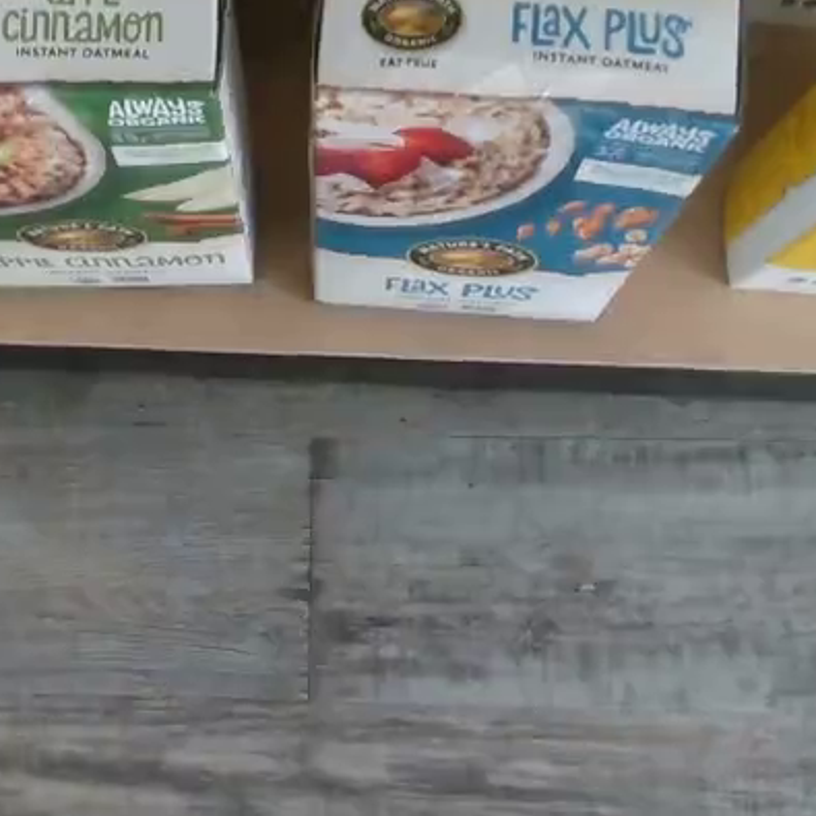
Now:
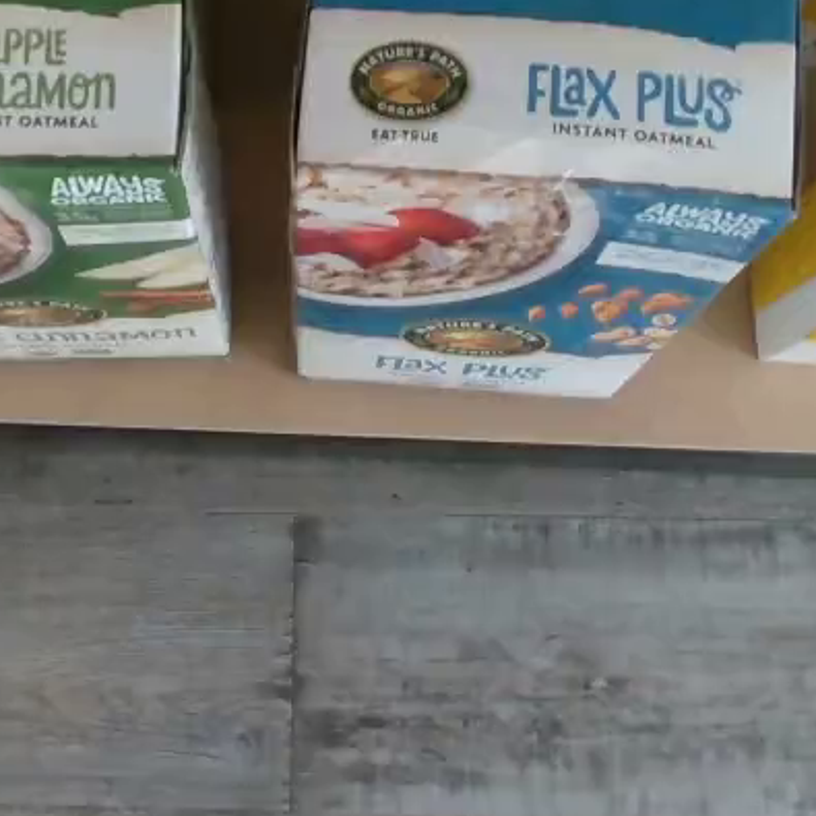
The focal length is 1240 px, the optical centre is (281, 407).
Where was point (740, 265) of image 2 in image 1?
[696, 179]
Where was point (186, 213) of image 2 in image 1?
[221, 136]
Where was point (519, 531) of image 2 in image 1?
[516, 451]
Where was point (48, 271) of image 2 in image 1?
[100, 193]
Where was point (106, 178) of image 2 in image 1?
[155, 101]
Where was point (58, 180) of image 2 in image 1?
[115, 103]
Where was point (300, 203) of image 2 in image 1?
[319, 124]
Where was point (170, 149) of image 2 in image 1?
[209, 76]
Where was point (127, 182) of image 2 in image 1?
[173, 104]
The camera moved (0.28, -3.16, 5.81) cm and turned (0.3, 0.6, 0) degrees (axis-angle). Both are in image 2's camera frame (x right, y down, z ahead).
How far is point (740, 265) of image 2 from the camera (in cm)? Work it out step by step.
Match in image 1: (696, 179)
Lens distortion: small
Without the rotation = (696, 179) rotated by (-0.3, -0.6, 0) degrees = (681, 186)
Shift in y = 186 - 265 = -79 px
Pixels from centre = 186 - 407 = -221 px
Depth = (focal length * move down - pixels from centre * move ahead) / shift = (1240 * (-3.16) - (-221) * 5.81) / (-79) = (-3918.4 - (-1284.01)) / (-79) = -2634.39 / (-79) = 33.3 cm
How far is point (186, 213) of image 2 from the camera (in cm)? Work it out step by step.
Match in image 1: (221, 136)
Lens distortion: small
Without the rotation = (221, 136) rotated by (-0.3, -0.6, 0) degrees = (208, 143)
Shift in y = 143 - 213 = -70 px
Pixels from centre = 143 - 407 = -264 px
Depth = (focal length * move down - pixels from centre * move ahead) / shift = (1240 * (-3.16) - (-264) * 5.81) / (-70) = (-3918.4 - (-1533.84)) / (-70) = -2384.56 / (-70) = 34.1 cm
